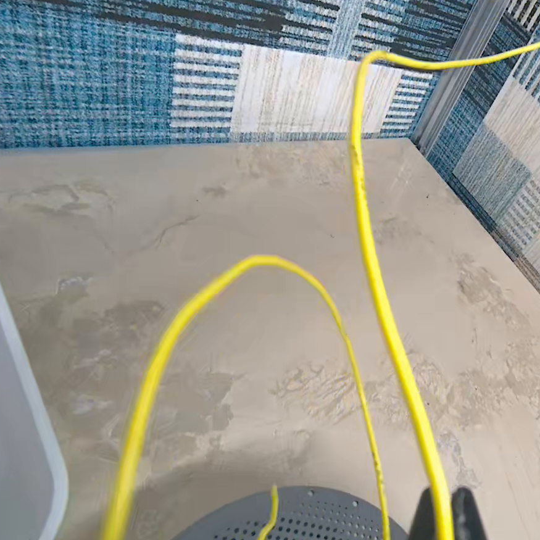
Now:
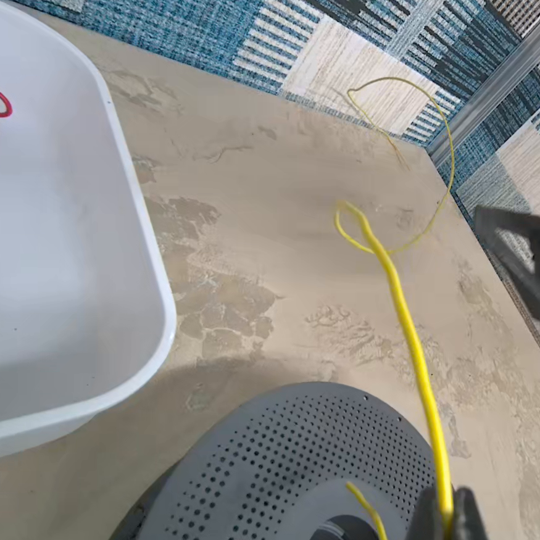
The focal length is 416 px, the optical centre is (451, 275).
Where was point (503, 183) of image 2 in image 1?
[498, 152]
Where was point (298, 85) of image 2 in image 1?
[247, 123]
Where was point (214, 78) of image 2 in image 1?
[154, 149]
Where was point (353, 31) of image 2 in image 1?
[284, 49]
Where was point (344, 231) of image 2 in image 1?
[312, 273]
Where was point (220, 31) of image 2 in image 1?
[143, 102]
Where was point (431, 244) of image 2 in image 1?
[421, 249]
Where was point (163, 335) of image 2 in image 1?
[53, 510]
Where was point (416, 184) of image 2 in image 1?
[399, 184]
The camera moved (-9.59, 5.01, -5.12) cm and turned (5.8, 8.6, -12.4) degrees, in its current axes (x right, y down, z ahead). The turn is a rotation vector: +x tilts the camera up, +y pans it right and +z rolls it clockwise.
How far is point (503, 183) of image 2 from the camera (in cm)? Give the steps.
Same point in image 1: (498, 152)
Lens distortion: small, but non-square pixels can throw off triangulation
Depth ~ 80.0 cm
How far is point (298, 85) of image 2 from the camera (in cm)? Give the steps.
Same point in image 1: (247, 123)
Lens distortion: small, but non-square pixels can throw off triangulation
Depth ~ 57.3 cm
